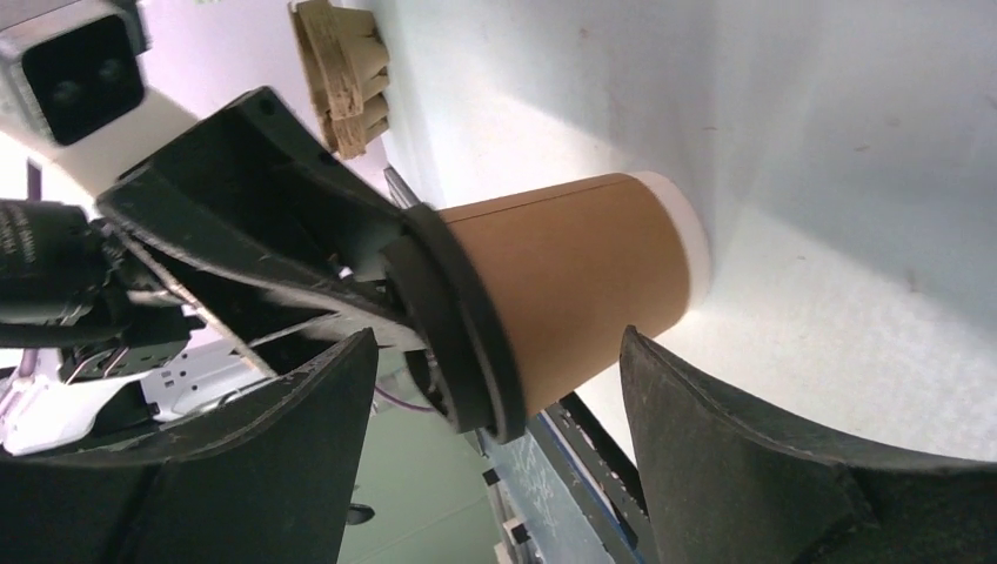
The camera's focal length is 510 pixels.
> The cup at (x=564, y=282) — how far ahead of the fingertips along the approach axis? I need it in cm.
about 2.1 centimeters
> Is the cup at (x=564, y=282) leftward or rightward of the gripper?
right
